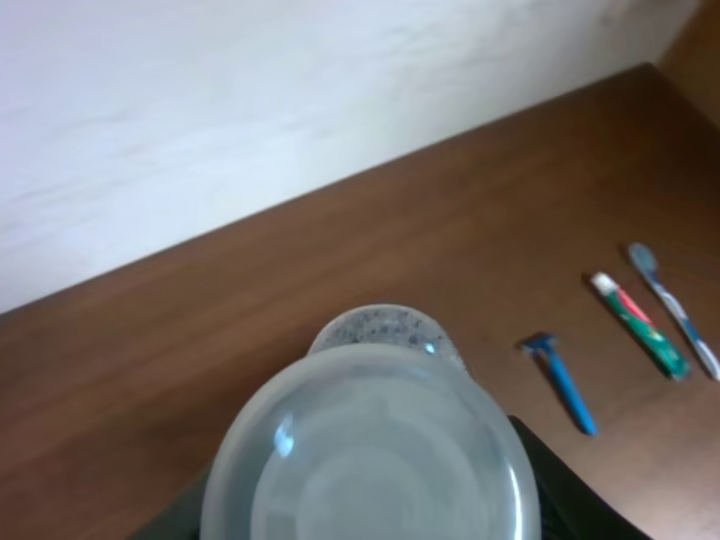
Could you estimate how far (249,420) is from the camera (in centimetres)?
8.7

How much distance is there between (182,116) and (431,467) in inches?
15.99

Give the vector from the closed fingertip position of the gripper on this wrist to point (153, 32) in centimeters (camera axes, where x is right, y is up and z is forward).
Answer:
(-14.7, 19.8, 24.8)

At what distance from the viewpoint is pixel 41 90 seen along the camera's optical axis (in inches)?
13.34

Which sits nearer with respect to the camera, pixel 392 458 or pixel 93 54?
pixel 392 458

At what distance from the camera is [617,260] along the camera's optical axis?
0.609m

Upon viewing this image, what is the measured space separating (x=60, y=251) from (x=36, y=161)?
0.121 m

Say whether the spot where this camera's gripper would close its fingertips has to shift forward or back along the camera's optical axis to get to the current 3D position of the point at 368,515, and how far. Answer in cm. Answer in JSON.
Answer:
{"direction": "back", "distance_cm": 1.8}

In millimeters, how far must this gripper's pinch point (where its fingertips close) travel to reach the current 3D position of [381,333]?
25

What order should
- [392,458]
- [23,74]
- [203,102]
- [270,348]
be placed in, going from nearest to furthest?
[392,458] → [23,74] → [203,102] → [270,348]

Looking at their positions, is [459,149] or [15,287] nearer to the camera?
[15,287]

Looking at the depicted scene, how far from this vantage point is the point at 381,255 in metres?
0.580

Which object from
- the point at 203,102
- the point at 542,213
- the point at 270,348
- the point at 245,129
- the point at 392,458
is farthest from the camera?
the point at 542,213

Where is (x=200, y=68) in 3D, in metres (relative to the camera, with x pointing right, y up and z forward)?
(-0.123, 0.157, 0.385)

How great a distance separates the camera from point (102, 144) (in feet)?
1.312

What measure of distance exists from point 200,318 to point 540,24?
0.512 metres

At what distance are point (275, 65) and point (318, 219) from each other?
0.690 feet

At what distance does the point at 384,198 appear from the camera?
0.618m

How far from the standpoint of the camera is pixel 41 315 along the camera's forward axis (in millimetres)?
513

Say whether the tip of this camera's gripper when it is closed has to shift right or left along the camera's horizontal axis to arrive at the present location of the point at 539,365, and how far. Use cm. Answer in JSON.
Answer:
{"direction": "right", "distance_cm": 19.6}

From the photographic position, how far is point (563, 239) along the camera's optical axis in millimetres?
616

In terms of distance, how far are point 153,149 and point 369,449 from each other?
415mm

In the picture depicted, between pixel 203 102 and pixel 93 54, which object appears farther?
pixel 203 102

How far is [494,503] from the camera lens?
7.4 centimetres

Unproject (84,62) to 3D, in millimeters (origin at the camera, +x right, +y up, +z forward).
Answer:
(-184, 140, 337)

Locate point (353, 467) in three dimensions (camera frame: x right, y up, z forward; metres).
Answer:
(-0.001, -0.033, 0.081)

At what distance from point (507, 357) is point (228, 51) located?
0.407m
